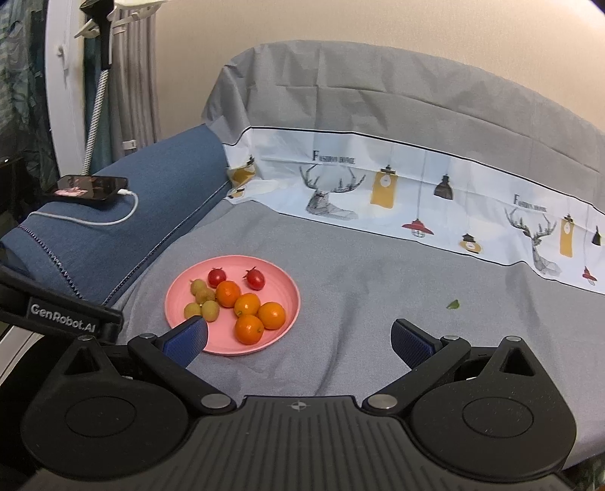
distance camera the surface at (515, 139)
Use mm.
about 589 millimetres
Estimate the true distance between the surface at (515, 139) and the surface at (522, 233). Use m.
about 0.274 metres
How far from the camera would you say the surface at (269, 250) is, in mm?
about 547 millimetres
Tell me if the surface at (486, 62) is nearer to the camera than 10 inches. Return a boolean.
false
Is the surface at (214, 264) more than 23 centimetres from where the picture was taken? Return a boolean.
true
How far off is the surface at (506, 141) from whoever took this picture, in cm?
about 60.1 centimetres
